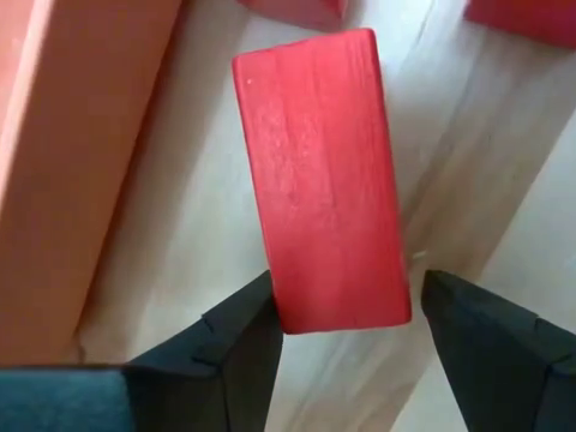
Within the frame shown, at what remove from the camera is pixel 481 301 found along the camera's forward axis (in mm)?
78

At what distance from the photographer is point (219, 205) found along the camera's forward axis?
118mm

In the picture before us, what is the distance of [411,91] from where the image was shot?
101mm

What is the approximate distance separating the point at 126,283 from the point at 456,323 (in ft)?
0.330

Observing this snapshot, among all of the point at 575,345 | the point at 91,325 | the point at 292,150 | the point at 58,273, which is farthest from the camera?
the point at 91,325

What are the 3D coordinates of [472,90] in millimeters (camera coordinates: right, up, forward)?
(48, 33, 97)

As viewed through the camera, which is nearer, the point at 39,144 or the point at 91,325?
the point at 39,144

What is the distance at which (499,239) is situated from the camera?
10.1 cm

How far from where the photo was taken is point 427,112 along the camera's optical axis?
0.101 m

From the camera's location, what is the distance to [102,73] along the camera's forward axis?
0.273ft

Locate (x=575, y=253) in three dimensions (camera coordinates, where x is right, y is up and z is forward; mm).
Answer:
(77, -10, 97)

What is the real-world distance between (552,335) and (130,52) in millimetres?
102

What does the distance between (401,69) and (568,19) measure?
0.124 feet

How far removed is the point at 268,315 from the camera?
84mm

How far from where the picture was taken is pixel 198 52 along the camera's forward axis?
0.369 feet

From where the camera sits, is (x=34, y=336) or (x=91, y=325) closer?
(x=34, y=336)

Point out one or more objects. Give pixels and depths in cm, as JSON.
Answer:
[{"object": "red block", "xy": [322, 180], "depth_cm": 7.9}]
